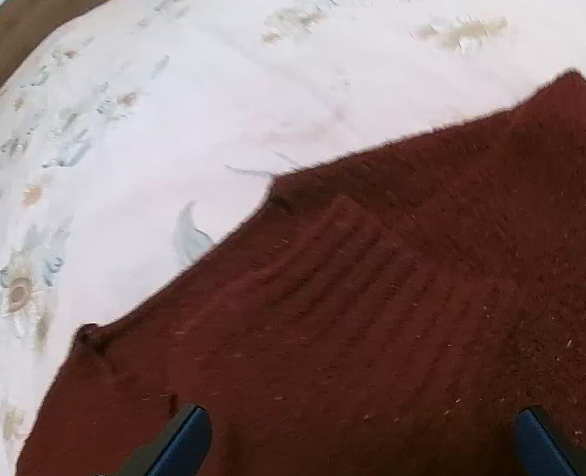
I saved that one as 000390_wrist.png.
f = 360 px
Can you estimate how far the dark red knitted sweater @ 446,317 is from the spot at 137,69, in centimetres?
Roughly 57.0 cm.
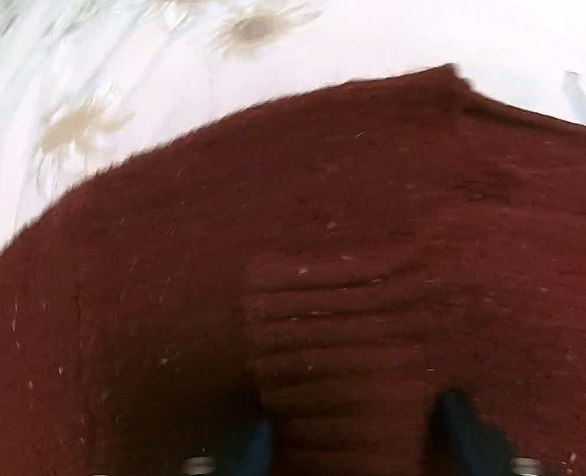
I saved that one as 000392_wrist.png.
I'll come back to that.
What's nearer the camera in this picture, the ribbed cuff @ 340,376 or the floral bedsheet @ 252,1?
The ribbed cuff.
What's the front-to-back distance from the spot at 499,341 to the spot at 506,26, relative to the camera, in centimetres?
Roughly 7.9 cm.
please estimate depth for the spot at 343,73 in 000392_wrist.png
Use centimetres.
Roughly 16.7 cm.
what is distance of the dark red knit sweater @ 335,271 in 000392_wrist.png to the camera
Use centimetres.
Roughly 11.9 cm.
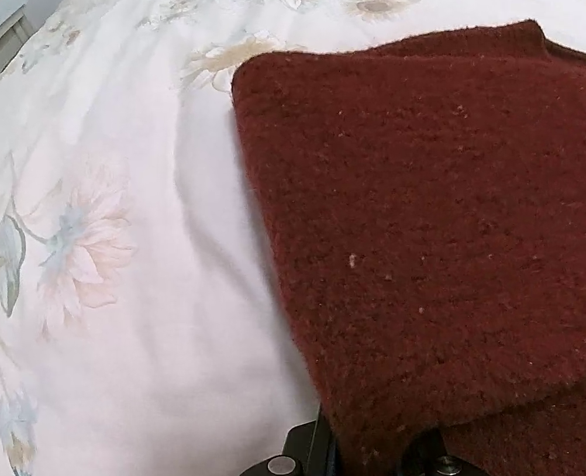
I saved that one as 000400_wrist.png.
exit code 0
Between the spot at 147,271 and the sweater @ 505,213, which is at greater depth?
The spot at 147,271.
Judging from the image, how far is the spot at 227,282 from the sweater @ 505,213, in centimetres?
Roughly 10.4 cm.
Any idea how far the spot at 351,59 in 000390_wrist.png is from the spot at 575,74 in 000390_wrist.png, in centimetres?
Roughly 16.6 cm.
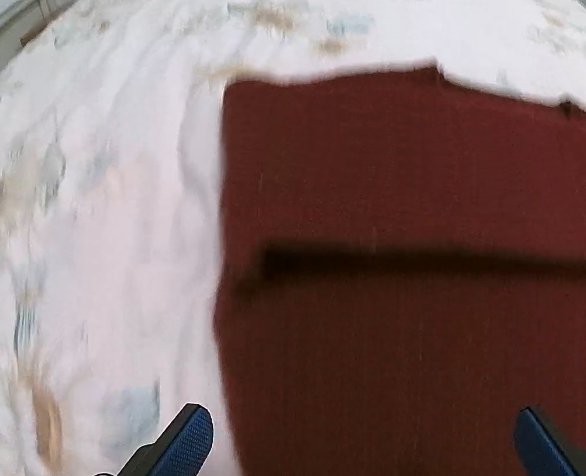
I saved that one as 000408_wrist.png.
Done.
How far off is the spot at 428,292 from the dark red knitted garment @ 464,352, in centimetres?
Roughly 3.8 cm.
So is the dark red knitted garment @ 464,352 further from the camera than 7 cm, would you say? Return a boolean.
True
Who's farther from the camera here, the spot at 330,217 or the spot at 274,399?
The spot at 330,217.
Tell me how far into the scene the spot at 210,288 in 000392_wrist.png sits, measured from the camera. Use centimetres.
Roughly 12.4 cm.
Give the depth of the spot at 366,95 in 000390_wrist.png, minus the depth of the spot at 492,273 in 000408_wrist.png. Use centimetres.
3.9 cm.
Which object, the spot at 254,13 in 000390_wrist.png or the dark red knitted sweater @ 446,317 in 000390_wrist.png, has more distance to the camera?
The spot at 254,13 in 000390_wrist.png.
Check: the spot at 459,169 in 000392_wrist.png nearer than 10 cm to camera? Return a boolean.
False
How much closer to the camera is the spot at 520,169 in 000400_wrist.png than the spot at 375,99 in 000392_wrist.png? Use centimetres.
2.5 cm.
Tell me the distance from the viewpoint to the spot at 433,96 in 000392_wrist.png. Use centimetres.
Roughly 13.6 cm.
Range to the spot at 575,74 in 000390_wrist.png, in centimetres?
Roughly 13.5 cm.
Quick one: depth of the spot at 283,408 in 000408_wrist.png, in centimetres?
Roughly 15.6 cm.
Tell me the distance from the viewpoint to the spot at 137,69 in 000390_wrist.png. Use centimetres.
Roughly 49.2 cm.
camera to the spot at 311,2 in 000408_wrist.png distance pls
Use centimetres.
Roughly 45.7 cm.
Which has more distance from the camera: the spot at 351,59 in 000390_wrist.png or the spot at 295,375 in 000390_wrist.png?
The spot at 351,59 in 000390_wrist.png.
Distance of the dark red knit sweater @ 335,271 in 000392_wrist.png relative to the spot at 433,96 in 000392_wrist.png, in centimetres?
Roughly 8.6 cm.
